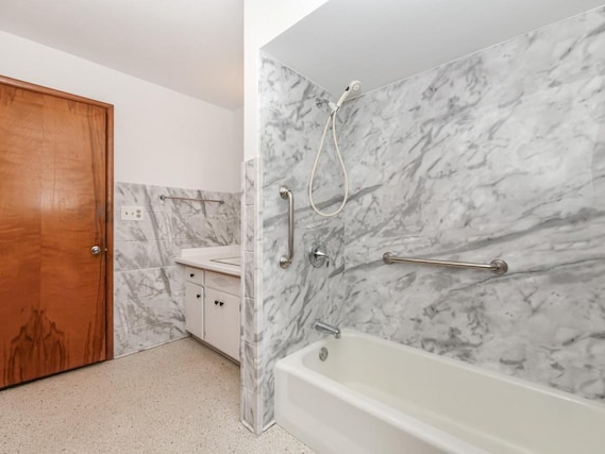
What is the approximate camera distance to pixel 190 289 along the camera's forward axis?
8.06ft

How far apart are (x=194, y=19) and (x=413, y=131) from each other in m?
1.52

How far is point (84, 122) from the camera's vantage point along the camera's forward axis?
2033 mm

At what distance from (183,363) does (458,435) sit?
190 centimetres

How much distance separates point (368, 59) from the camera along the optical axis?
1.43 metres

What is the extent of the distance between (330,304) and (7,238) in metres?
2.13

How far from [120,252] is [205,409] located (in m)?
1.42

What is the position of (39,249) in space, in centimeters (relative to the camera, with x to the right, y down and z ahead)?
(-179, 15, 188)

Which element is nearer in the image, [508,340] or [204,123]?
[508,340]

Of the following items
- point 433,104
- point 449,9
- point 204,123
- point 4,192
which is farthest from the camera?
point 204,123

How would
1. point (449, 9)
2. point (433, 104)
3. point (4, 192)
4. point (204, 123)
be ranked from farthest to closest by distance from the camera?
point (204, 123), point (4, 192), point (433, 104), point (449, 9)

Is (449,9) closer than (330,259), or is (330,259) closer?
(449,9)

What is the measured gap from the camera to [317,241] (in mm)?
1689

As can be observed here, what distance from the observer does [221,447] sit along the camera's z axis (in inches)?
50.6

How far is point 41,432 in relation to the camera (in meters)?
1.41

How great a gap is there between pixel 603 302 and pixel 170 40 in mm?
2826

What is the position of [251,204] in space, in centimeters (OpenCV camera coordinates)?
(-26, -12, 140)

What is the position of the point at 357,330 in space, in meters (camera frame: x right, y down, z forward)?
(0.39, 0.73, 1.83)

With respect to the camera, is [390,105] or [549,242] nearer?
[549,242]

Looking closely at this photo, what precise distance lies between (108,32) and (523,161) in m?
2.59

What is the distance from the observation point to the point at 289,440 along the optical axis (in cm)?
132

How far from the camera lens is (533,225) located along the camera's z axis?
3.93 feet

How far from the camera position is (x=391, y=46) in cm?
132
